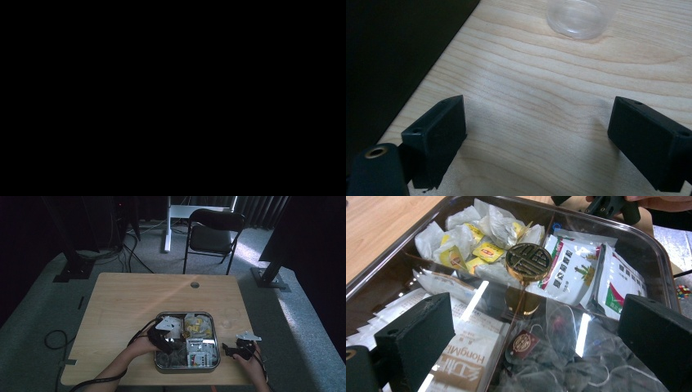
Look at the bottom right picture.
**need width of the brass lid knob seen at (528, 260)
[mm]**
Looks like 32 millimetres.

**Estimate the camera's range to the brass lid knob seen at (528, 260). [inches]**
Maybe 4.8 inches.

